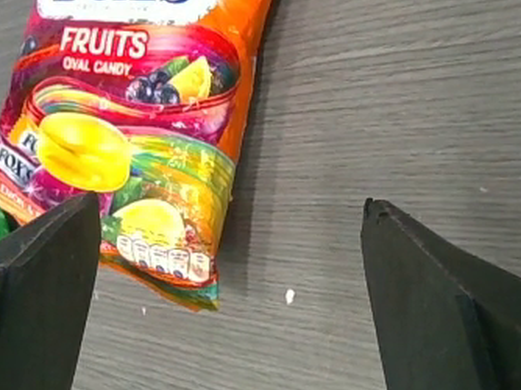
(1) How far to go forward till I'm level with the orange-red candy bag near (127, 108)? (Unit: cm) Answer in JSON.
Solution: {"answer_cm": 8.5}
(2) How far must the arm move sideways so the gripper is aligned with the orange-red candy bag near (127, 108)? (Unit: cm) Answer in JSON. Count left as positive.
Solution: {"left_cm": 4.2}
